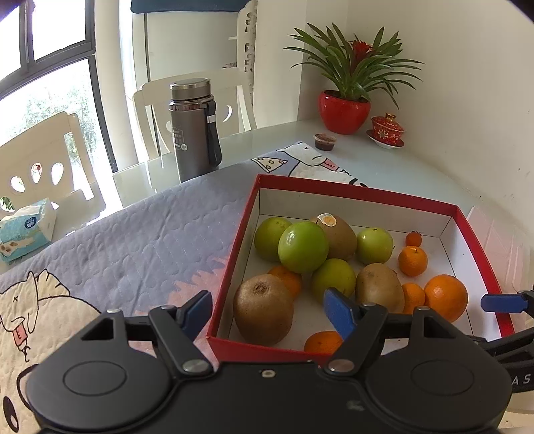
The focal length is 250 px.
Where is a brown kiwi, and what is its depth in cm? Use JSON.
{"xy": [262, 300], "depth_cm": 18.6}
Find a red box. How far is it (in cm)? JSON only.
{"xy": [453, 249], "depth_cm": 28.9}
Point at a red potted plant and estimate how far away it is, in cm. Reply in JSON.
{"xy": [360, 68], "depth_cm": 50.0}
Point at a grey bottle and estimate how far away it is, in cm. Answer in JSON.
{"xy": [192, 106], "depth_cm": 34.1}
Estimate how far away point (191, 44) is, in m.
0.802
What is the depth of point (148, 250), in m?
0.293
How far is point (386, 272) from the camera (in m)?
0.225
